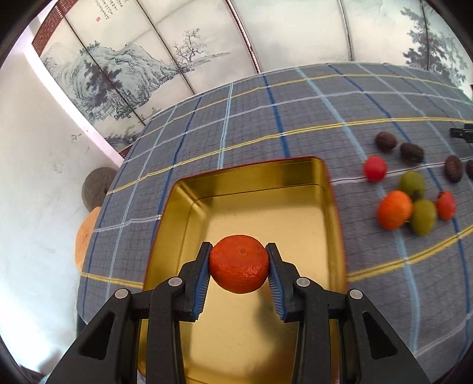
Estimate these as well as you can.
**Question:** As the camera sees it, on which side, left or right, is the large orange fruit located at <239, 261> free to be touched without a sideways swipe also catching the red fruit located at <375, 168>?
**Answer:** left

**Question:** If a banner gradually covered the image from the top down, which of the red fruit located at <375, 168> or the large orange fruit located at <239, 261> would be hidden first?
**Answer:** the red fruit

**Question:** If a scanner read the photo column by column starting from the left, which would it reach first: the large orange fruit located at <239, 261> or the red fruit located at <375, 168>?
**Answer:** the large orange fruit

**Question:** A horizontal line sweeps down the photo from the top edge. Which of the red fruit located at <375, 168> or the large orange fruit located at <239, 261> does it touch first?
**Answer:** the red fruit

